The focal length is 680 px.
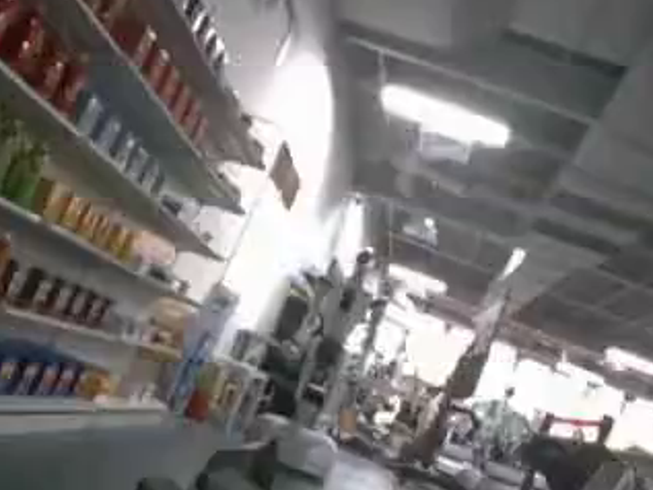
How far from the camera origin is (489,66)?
5.788 meters

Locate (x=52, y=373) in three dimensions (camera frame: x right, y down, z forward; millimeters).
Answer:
(-1063, 505, 2716)

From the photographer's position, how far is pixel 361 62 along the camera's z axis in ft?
23.215

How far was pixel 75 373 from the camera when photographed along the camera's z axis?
114.96 inches

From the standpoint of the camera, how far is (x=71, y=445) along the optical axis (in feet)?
8.655

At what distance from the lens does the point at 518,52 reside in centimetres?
569.6

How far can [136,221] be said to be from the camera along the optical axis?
11.200 ft

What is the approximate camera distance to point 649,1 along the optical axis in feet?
13.442

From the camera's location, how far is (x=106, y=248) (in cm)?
293.7

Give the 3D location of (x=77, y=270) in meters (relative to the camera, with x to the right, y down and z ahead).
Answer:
(-1.043, 0.114, 2.962)

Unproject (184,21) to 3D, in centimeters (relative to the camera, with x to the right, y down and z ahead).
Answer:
(-53.8, -85.2, 273.4)

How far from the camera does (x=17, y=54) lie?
6.212ft
